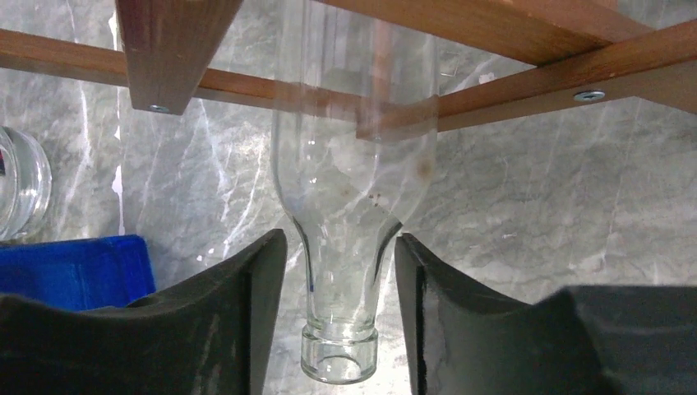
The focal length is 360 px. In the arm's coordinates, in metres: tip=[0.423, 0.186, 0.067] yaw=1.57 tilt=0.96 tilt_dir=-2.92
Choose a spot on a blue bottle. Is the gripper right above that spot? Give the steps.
Blue bottle: pixel (80, 275)
Going straight down, the gripper lands at: (341, 240)
Gap right in the picture ≈ -0.163 m
Gap up in the picture ≈ -0.024 m
Picture right, in the arm's axes = (cos(yaw), sin(yaw)) = (cos(1.57), sin(1.57)) = (0.001, 1.000)
Picture up, in the arm's axes = (-sin(yaw), cos(yaw)) = (-1.000, 0.001)
Move = gap right × picture right + gap up × picture up = -0.163 × (0.001, 1.000) + (-0.024) × (-1.000, 0.001) = (0.024, -0.163) m
Goal = tip + move = (0.423, 0.186) + (0.024, -0.163) = (0.447, 0.023) m
Distance to move = √(0.024² + (-0.163)²) = 0.165 m
Lined up (within 0.02 m)? 0.165 ≥ 0.02, so no
